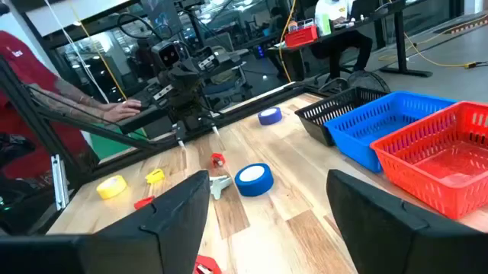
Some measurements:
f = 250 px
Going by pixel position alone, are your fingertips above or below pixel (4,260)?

Above.

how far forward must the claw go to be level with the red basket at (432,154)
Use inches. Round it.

8 in.

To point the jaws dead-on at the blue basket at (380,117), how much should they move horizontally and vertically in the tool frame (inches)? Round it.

Right 8 in / down 2 in.

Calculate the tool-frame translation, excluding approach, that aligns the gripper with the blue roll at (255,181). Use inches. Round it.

Left 0 in / down 6 in.

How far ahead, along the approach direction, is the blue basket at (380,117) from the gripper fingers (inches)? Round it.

12 in.

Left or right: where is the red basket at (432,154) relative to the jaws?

Right.

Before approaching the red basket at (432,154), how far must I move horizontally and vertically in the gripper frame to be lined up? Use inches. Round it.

Right 10 in / down 3 in.

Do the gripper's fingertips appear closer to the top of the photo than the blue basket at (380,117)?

No.

